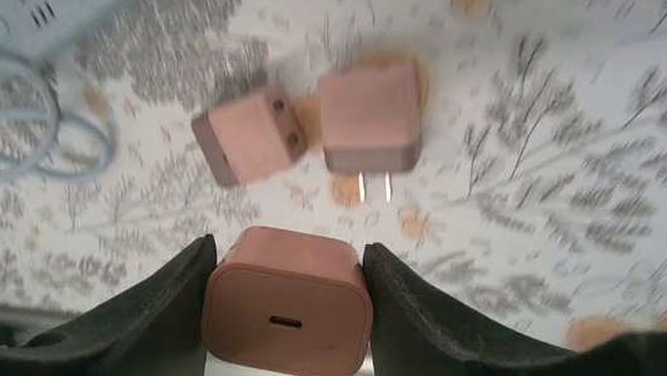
Do you think the two-pronged pink plug near [371, 117] is narrow enough for the gripper fingers if they open to 70 millimetres? yep
Take the pink square charger plug near [287, 322] as the reference point: in the frame, is the two-pronged pink plug near [371, 117] up or down from it? up
to bring the two-pronged pink plug near [371, 117] to the pink square charger plug near [287, 322], closer to camera or farther from camera? closer
